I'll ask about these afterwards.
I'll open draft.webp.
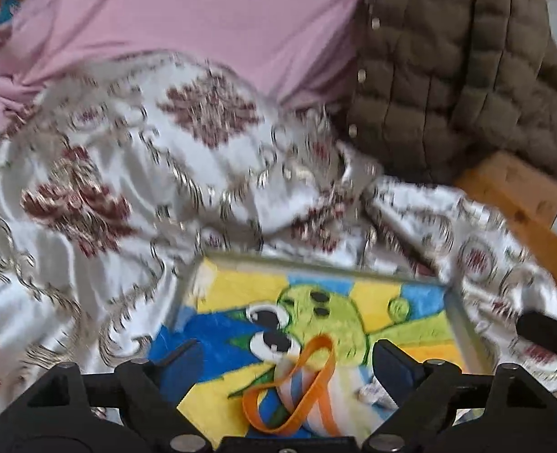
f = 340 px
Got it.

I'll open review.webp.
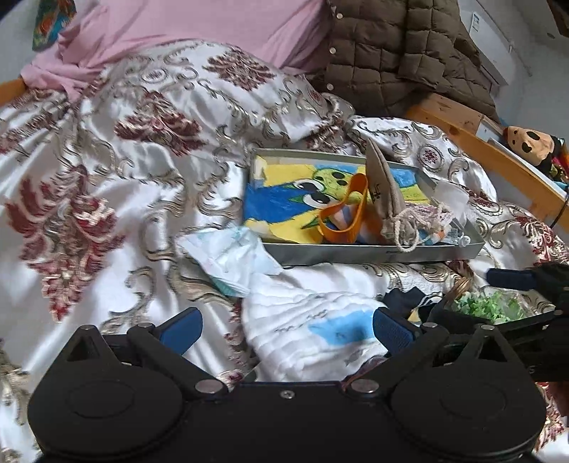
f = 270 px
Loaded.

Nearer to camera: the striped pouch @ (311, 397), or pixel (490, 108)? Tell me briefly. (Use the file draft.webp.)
Going with the striped pouch @ (311, 397).
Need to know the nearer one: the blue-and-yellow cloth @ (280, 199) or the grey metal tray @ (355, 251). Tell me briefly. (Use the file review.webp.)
The grey metal tray.
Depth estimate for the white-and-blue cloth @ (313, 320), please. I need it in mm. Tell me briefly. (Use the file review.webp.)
Looks like 173 millimetres.
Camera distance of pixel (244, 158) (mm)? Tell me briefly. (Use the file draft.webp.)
Depth: 514 millimetres.
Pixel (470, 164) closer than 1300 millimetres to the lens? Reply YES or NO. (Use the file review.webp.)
YES
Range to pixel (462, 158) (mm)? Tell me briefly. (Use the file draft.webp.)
Approximately 632 millimetres.
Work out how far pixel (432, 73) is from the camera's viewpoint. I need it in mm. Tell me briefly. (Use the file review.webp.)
Its depth is about 558 millimetres.
